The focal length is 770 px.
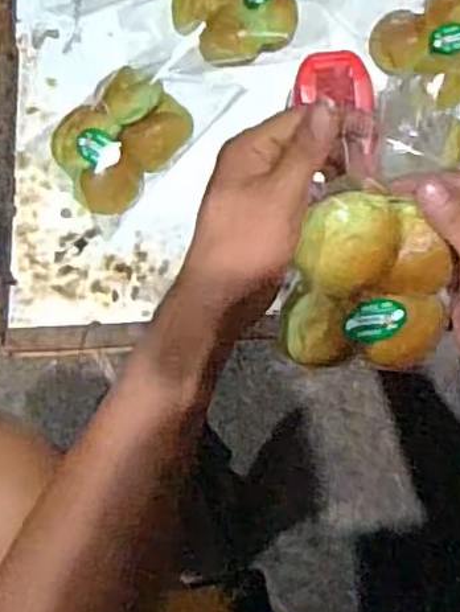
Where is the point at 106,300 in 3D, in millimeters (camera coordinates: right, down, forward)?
(-110, -5, 693)

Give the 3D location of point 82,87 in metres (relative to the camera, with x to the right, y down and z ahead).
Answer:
(-0.142, -0.210, 0.752)

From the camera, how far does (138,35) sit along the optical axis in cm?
74.3

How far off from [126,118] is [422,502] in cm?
54.8

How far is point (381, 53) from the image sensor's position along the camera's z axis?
2.385ft

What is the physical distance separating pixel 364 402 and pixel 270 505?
0.166 metres

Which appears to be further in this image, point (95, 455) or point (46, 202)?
point (46, 202)

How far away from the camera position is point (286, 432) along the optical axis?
919 mm

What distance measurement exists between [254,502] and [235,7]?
0.542 metres

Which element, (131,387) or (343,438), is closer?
(131,387)

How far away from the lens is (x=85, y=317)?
69.0 cm

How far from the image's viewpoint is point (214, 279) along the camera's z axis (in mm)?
397

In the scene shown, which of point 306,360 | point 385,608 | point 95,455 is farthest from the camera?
point 385,608

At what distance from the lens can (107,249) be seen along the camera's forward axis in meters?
0.705

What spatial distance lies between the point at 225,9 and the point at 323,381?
1.441 feet

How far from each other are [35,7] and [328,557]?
669 millimetres

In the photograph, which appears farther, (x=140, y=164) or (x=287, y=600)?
(x=287, y=600)

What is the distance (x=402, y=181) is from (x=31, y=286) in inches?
15.68

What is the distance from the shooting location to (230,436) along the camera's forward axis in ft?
3.020

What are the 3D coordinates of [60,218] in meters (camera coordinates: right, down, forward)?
(-0.157, -0.081, 0.722)

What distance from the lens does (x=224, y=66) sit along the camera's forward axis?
0.737m

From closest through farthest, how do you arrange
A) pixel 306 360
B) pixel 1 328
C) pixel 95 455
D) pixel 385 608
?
pixel 95 455 → pixel 306 360 → pixel 1 328 → pixel 385 608

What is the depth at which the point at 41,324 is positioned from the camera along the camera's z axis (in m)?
0.694
